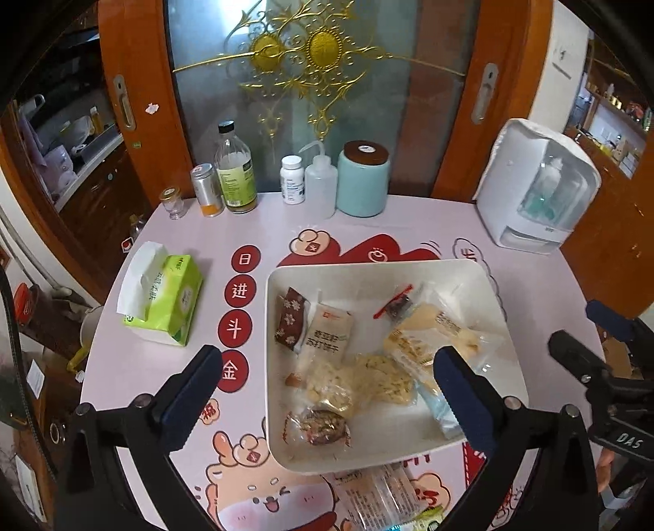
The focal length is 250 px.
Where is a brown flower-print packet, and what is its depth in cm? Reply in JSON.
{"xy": [291, 321], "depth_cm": 33.0}
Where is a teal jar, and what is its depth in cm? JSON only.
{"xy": [363, 180], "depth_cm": 43.4}
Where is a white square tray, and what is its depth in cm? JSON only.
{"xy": [368, 272], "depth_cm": 33.8}
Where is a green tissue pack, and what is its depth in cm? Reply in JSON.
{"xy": [164, 294], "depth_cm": 30.5}
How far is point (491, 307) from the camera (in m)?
0.302
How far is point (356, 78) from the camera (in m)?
0.370
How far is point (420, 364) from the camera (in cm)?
26.8
